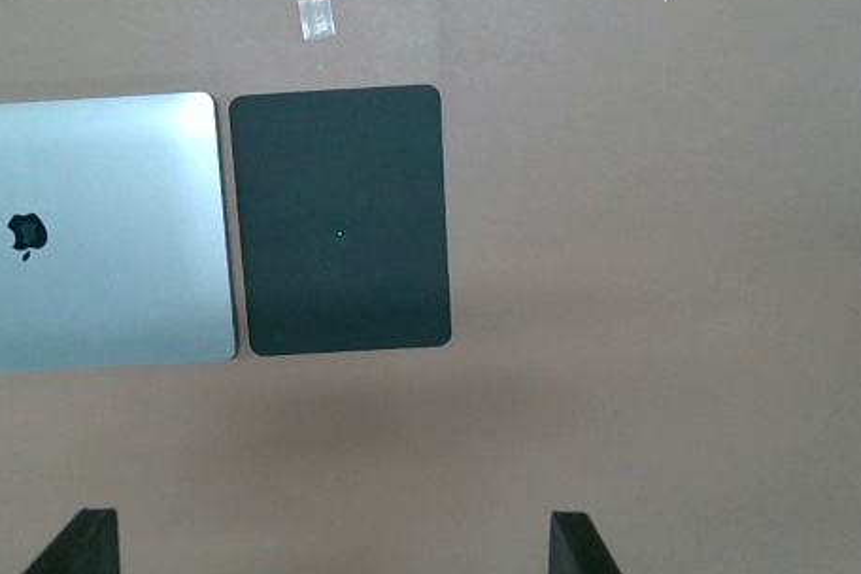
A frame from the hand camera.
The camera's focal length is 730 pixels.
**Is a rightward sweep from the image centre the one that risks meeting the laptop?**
no

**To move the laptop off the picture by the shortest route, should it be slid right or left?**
left

